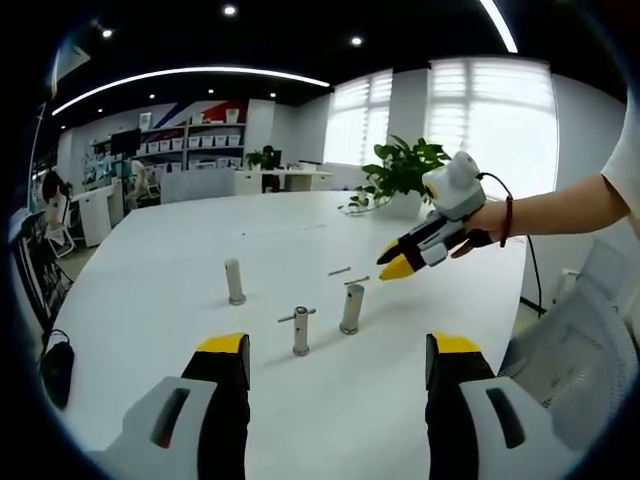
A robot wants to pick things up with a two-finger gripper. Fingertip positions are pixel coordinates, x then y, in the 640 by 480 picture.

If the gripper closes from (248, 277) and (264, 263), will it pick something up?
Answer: No

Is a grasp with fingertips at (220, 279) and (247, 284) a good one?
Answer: Yes

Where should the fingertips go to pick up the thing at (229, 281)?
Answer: [[220, 282], [248, 279]]

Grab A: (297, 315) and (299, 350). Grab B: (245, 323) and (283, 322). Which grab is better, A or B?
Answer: A

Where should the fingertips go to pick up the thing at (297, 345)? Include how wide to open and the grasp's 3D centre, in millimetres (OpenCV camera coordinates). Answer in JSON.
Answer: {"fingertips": [[269, 326], [323, 335]], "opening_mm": 57, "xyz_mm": [-39, 90, 204]}

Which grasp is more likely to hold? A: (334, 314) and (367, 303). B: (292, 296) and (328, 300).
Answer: A

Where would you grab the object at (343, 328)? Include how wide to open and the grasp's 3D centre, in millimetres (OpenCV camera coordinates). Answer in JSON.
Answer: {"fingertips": [[327, 309], [374, 308]], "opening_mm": 58, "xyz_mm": [21, 79, 246]}

